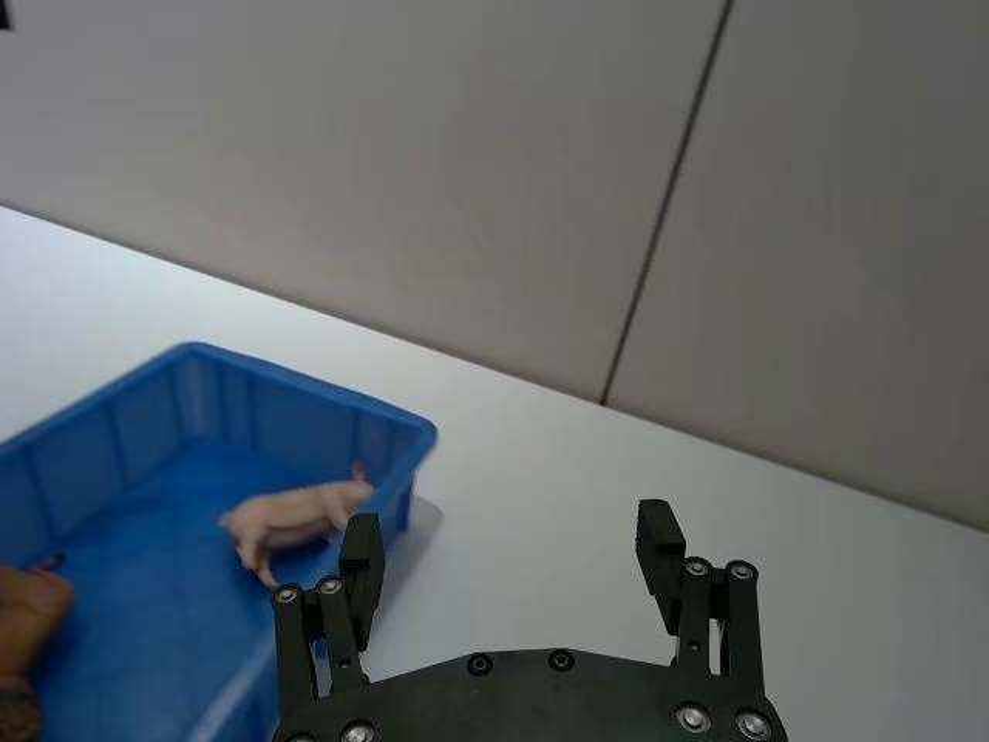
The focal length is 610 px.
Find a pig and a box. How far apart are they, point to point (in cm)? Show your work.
Pig: at (295, 515), depth: about 32.9 cm
Box: at (108, 435), depth: about 33.1 cm
Difference across the image: about 11.3 cm
Depth difference = 33.1 - 32.9 = 0.2 cm
Straight-line distance = sqrt(difference across the image^2 + depth difference^2) = sqrt(11.3^2 + 0.2^2) = 11.3 cm
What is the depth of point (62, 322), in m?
0.503
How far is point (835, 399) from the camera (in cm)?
47.9
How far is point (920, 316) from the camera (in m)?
0.430
